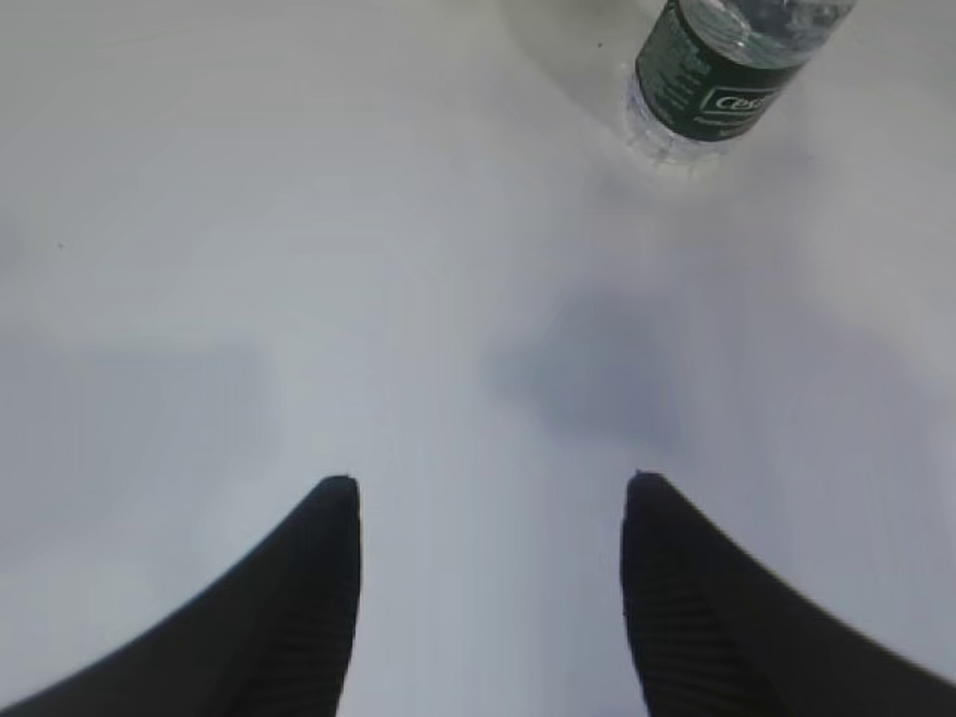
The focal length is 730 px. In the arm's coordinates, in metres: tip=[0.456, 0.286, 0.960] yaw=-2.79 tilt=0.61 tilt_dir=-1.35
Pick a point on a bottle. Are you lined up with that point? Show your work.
Bottle: pixel (719, 59)
Going straight down, the gripper lands at: (443, 518)
Offset right in the image ≈ 0.095 m
Offset up in the image ≈ 0.167 m
Image right, in the arm's axes = (cos(yaw), sin(yaw)) = (cos(-2.79), sin(-2.79)) = (-0.939, -0.344)
Image up, in the arm's axes = (-sin(yaw), cos(yaw)) = (0.344, -0.939)
Move = offset right × image right + offset up × image up = 0.095 × (-0.939, -0.344) + 0.167 × (0.344, -0.939) = (-0.032, -0.189) m
Target = tip + move = (0.456, 0.286) + (-0.032, -0.189) = (0.424, 0.097) m
Distance to move = √((-0.032)² + (-0.189)²) = 0.192 m
Lined up (within 0.02 m)? 0.192 ≥ 0.02, so no
